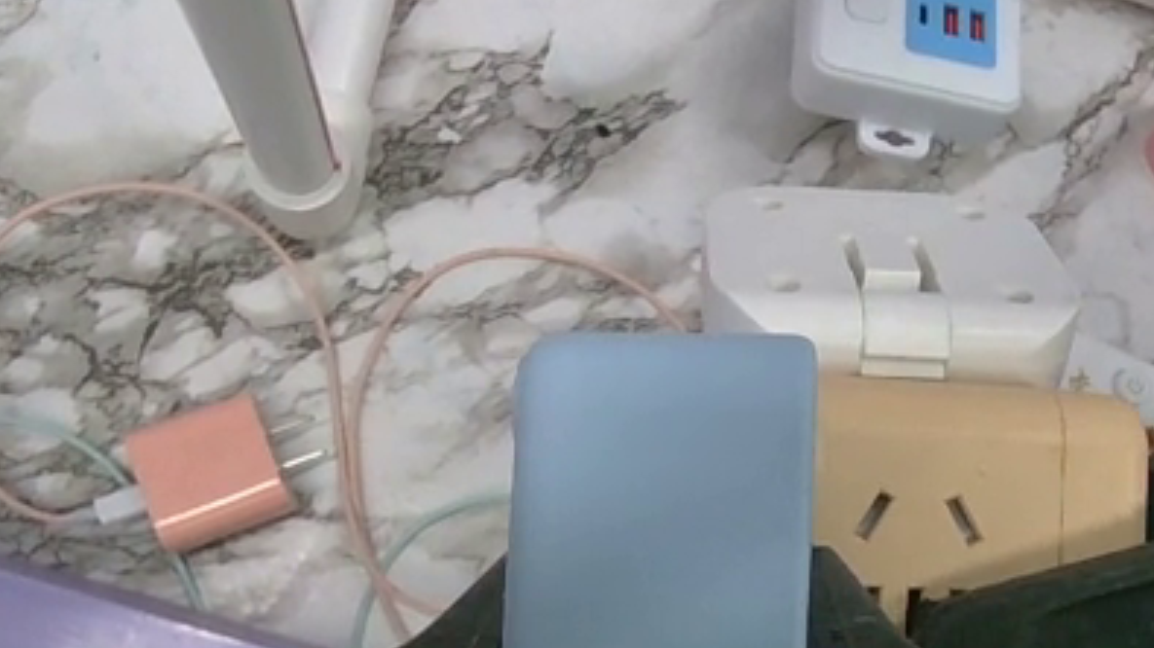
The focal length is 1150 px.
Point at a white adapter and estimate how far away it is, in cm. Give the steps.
Pixel: (936, 287)
Edge pixels: (704, 272), (1080, 296)
Size in the image = √((1080 - 704)² + (296 - 272)²) = 377 px
Actual size ≈ 6.5 cm
Distance = focal length × actual size / size in the image = 1150 × 6.5 / 377 = 19.8 cm
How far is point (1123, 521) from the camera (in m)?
0.175
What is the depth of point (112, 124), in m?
0.405
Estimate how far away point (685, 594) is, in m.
0.103
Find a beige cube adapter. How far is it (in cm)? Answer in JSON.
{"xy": [956, 486], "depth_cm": 17.3}
